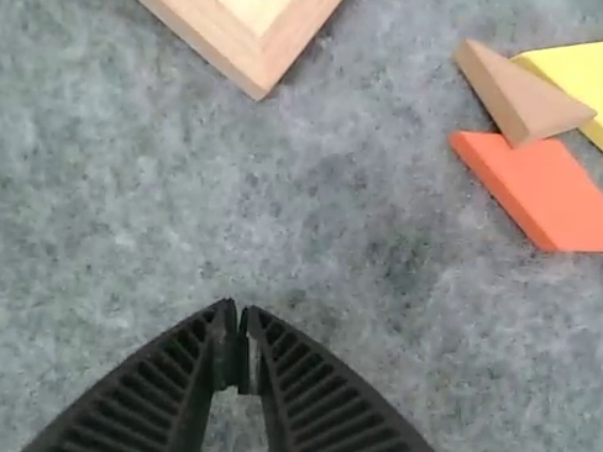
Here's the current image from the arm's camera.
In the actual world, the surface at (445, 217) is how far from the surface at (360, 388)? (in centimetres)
8.2

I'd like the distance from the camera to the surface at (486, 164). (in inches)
6.6

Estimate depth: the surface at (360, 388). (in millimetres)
99

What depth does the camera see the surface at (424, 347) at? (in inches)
6.4

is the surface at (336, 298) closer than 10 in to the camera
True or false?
True

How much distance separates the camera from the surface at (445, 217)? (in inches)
6.6

